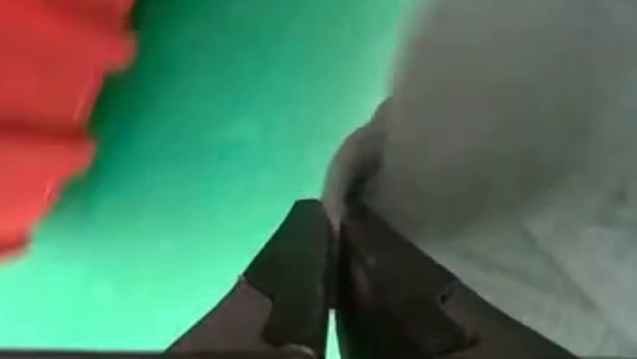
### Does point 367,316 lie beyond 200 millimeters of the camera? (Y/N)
N

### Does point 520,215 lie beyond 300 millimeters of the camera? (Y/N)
N

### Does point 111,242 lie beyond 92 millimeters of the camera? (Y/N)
Y

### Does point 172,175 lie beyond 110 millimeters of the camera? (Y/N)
Y

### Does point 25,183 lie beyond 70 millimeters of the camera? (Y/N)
Y

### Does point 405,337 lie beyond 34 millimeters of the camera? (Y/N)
Y

